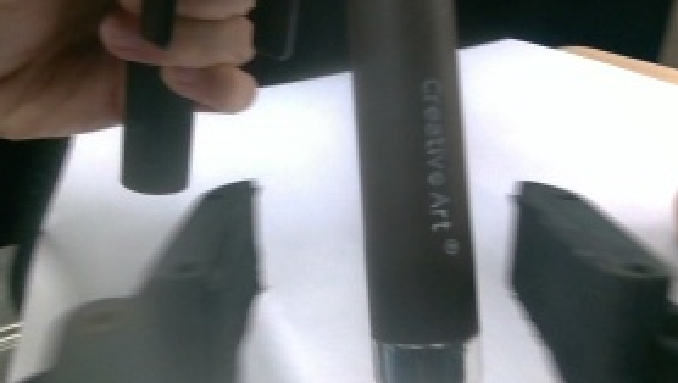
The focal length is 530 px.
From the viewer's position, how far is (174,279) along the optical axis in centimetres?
7.0

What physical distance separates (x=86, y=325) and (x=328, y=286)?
0.621 feet

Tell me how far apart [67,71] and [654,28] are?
1423mm

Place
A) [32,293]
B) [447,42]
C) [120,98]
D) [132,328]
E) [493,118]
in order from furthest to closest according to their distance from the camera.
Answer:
1. [493,118]
2. [32,293]
3. [120,98]
4. [447,42]
5. [132,328]

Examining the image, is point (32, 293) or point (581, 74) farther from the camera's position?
point (581, 74)

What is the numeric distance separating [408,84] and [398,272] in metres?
0.030

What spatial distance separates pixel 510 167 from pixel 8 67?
276 millimetres

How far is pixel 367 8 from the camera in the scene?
86 millimetres

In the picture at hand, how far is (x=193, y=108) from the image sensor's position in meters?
0.182

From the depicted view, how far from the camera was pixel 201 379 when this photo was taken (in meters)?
0.074

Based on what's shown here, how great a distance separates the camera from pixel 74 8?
0.184 meters

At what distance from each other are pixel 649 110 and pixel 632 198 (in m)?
0.144

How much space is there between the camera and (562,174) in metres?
0.325

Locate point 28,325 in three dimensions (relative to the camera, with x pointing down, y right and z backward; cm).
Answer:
(6.2, -14.3, -24.3)

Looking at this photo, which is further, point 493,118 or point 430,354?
point 493,118

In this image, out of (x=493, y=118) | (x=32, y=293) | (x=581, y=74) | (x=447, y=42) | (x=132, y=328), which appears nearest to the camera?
(x=132, y=328)

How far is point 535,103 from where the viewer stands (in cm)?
43.6

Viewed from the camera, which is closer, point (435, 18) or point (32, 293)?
point (435, 18)

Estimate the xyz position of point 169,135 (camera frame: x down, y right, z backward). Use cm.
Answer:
(-1.9, -5.8, -18.0)

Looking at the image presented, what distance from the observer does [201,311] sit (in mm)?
71

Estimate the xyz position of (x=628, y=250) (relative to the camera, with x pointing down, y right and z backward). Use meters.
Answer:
(0.008, 0.041, -0.076)

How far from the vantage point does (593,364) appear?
0.076 metres
